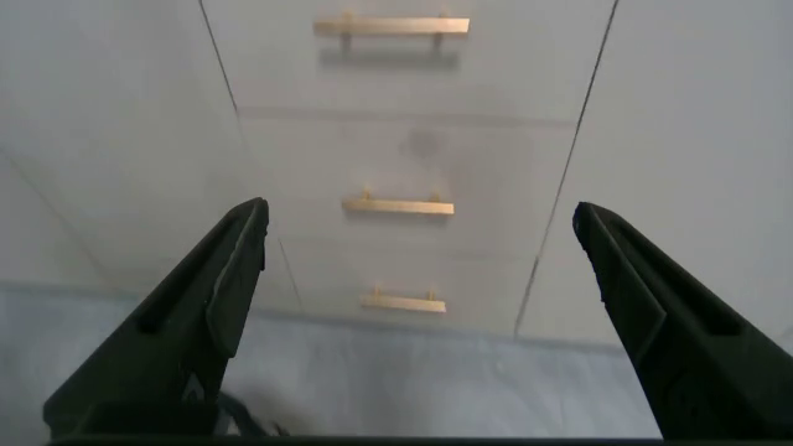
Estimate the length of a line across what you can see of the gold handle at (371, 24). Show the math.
Actual size ≈ 14.8 cm
Edge pixels: (314, 24), (468, 25)
Apparent size = √((468 - 314)² + (25 - 24)²) = 154 px
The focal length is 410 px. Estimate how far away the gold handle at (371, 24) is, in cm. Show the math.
Distance = focal length · actual size / apparent size = 410 · 14.8 / 154 = 39.4 cm
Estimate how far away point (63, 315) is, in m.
0.862
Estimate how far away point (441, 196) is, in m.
0.537
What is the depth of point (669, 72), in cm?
39.4
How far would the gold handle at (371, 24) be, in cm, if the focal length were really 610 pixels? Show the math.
Distance = focal length · actual size / apparent size = 610 · 14.8 / 154 = 58.6 cm
